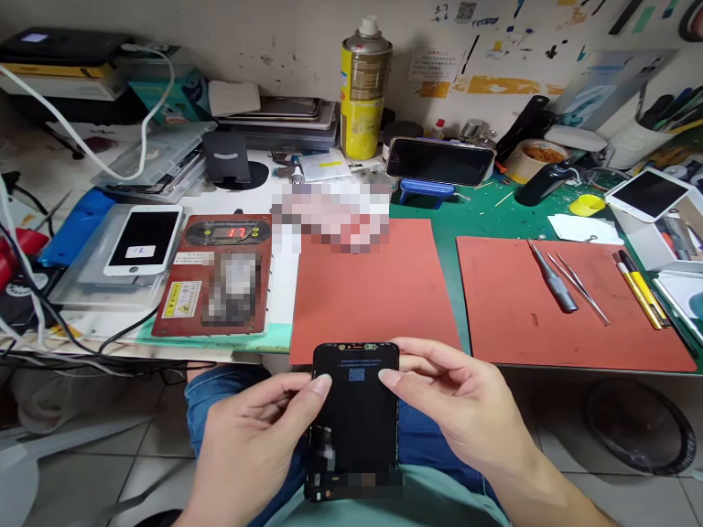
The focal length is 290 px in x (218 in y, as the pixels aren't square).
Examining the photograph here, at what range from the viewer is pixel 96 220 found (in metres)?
0.385

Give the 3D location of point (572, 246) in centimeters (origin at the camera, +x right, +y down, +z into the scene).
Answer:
(32.1, -3.3, 41.6)

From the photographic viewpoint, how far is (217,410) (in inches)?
8.24

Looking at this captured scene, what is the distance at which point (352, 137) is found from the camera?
463 mm

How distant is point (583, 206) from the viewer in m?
0.450

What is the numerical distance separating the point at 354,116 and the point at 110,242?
15.74 inches

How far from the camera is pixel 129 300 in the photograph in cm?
35.9

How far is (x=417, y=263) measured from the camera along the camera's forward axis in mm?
389

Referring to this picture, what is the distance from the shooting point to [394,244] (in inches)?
15.95

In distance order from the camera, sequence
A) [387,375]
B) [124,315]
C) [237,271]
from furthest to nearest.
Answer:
1. [124,315]
2. [237,271]
3. [387,375]

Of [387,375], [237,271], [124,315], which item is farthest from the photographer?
[124,315]

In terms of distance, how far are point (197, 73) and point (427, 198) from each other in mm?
445

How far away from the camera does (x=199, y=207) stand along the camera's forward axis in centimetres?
42.2

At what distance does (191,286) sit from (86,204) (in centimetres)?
23.8

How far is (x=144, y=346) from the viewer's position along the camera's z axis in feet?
1.213

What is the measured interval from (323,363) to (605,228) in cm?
49.7

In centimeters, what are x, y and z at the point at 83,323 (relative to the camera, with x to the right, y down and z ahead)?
(-30.7, 9.0, 34.4)

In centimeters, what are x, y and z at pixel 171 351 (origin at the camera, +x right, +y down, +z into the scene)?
(-21.9, 14.2, 36.6)

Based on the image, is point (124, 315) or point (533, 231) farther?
point (533, 231)

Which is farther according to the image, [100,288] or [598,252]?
[598,252]

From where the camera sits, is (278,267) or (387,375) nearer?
(387,375)

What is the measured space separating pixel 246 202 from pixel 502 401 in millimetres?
424

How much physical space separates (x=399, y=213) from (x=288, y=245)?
0.575 feet
